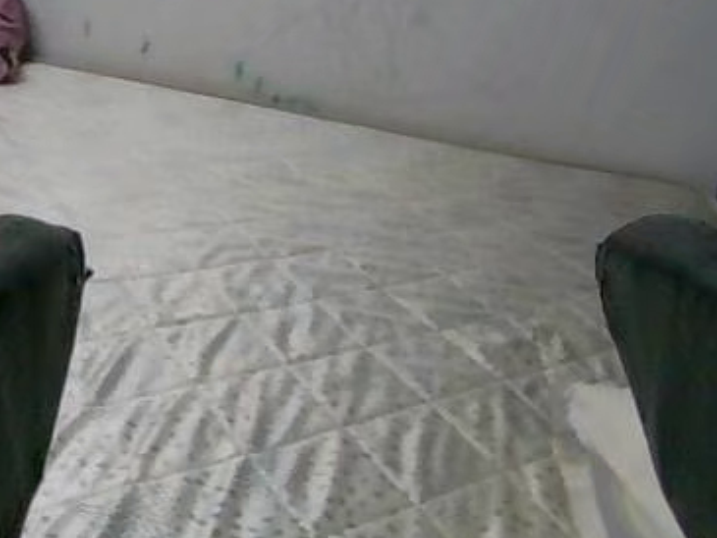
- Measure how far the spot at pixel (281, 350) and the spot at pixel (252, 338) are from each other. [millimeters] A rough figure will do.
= 32
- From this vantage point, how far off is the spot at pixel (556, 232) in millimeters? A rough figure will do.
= 1117
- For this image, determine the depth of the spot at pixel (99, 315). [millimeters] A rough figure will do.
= 773
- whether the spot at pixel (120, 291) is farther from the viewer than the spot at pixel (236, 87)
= no
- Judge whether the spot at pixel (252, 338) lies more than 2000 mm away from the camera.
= no
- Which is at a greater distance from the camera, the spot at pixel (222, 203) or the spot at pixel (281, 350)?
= spot at pixel (222, 203)
